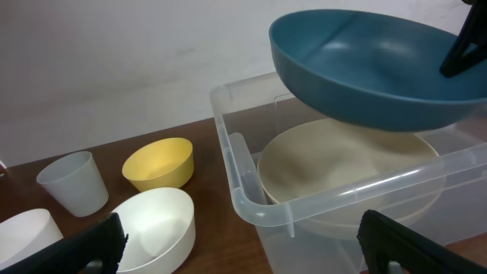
Q: Say someone nudges the white bowl seen at (156,213) straight toward the middle of the picture. Would it slide left or right?
A: right
B: left
A: A
Q: To centre the white bowl seen at (156,213) by extending the frame, which side should I extend, left or right?
A: right
B: left
A: B
